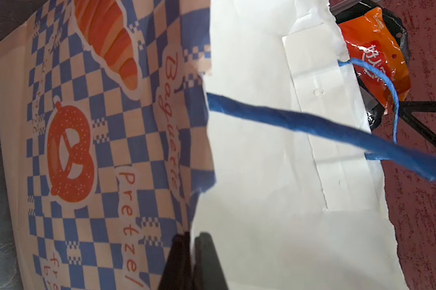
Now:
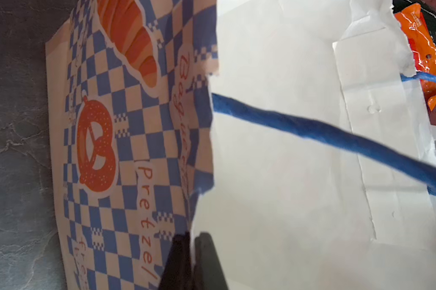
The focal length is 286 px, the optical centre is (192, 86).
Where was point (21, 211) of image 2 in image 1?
[3, 210]
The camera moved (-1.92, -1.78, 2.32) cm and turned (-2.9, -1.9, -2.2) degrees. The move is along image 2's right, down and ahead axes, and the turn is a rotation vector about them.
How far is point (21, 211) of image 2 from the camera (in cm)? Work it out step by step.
In image 1: (3, 210)
Lens distortion: small, but non-square pixels can throw off triangulation
Estimated depth: about 27.0 cm
